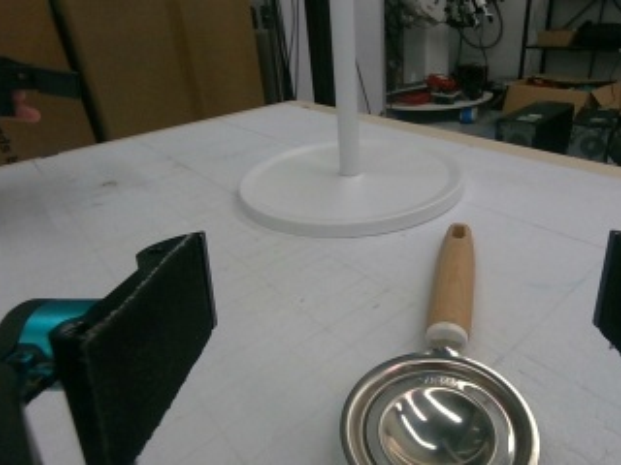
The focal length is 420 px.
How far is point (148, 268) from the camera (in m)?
0.076
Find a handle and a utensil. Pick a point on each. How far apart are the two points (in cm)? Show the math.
Handle: pixel (451, 297), depth ≈ 21.5 cm
Utensil: pixel (435, 411), depth ≈ 16.8 cm
Gap across the image ≈ 4.2 cm
Depth gap = 21.5 - 16.8 = 4.7 cm
Straight-line distance = sqrt(gap across the image^2 + depth gap^2) = sqrt(4.2^2 + 4.7^2) = 6.3 cm
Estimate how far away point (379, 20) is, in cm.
258.3
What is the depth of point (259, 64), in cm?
217.3
